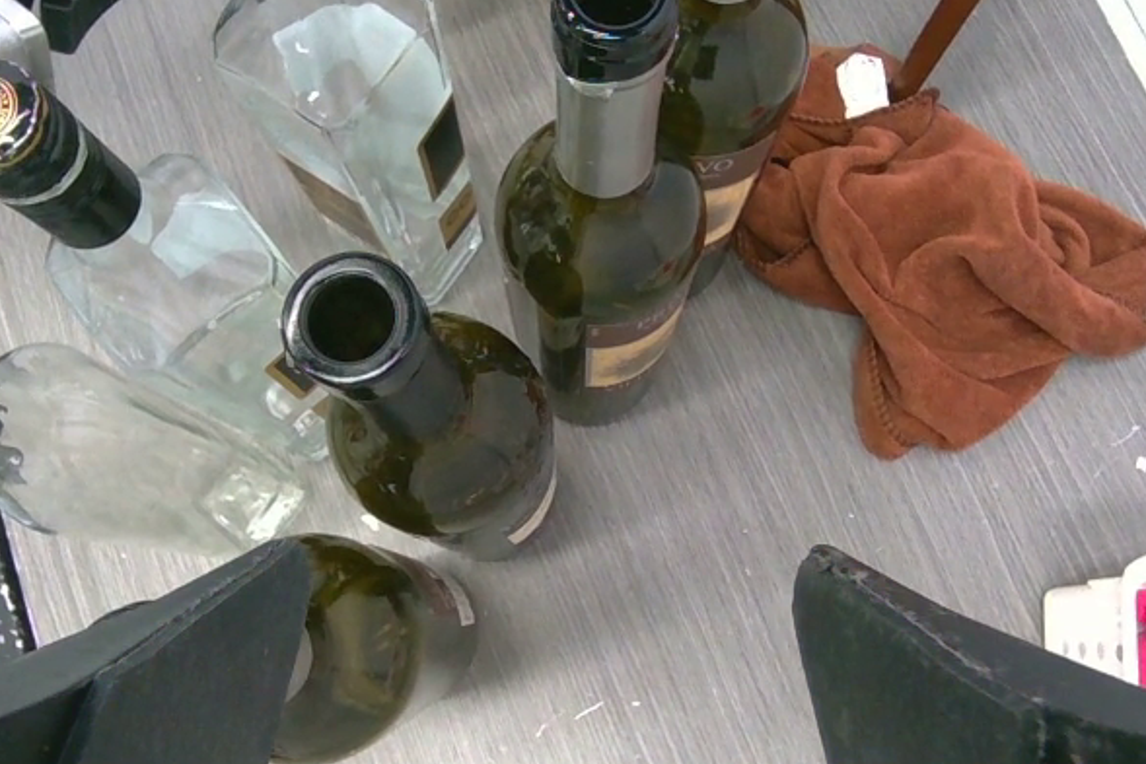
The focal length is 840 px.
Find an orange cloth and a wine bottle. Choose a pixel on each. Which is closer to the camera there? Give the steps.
Orange cloth: pixel (905, 228), depth ≈ 42.9 cm
Wine bottle: pixel (390, 644), depth ≈ 26.1 cm
Depths: 26.1 < 42.9
Closer: wine bottle
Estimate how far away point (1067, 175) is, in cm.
48.3
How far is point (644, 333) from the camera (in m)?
0.319
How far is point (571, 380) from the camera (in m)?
0.379
